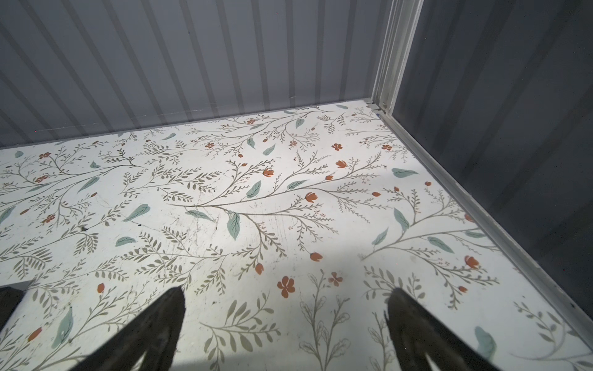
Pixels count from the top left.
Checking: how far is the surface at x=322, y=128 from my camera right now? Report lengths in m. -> 0.367 meters, roughly.
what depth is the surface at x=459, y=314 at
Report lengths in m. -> About 0.167 meters from the camera.
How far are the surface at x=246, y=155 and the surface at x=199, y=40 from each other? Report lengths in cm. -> The distance is about 21.8 centimeters.
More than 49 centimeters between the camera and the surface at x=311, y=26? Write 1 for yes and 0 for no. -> 0
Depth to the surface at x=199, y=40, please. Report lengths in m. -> It's roughly 0.366 meters from the lens.
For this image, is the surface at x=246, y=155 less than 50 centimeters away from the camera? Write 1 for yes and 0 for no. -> 1
